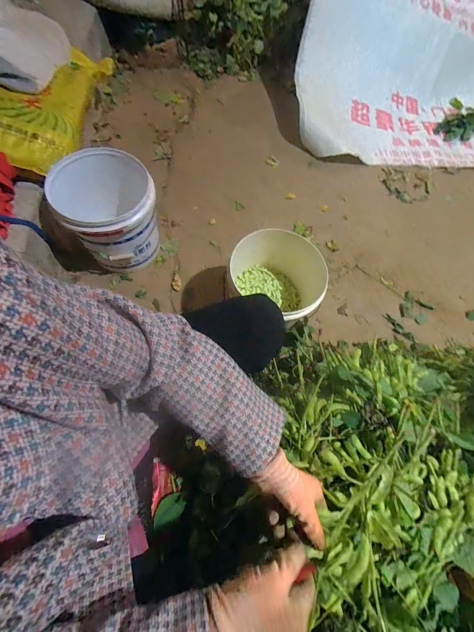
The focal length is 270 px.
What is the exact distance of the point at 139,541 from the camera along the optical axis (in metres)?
0.391

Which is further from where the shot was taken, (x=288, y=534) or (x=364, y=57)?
(x=364, y=57)

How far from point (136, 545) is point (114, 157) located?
0.842 metres

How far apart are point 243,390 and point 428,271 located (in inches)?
37.13

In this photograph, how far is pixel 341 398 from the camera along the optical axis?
1.618ft

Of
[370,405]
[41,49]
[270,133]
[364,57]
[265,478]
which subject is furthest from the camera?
[364,57]

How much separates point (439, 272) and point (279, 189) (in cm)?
66.7

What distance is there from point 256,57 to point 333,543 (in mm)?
1791

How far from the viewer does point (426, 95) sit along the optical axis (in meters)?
1.312

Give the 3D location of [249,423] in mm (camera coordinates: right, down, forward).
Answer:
(16, 141, 351)

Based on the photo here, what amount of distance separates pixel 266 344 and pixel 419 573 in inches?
14.98

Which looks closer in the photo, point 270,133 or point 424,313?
point 424,313

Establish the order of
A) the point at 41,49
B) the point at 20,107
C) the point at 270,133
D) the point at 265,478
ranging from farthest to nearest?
the point at 270,133
the point at 41,49
the point at 20,107
the point at 265,478

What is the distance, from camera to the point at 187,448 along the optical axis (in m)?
0.581

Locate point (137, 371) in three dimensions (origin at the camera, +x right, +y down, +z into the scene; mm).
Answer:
(-111, 62, 297)

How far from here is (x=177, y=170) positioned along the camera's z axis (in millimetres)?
1055

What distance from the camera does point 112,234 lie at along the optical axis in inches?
26.59

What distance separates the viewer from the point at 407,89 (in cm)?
128.0

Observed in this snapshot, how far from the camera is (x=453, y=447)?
1.507 feet

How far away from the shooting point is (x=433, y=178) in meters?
1.155

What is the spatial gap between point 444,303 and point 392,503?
802 mm

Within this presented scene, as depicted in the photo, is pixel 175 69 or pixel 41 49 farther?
pixel 175 69

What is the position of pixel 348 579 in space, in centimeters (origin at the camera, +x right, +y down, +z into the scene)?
(14.4, 34.2, 34.6)
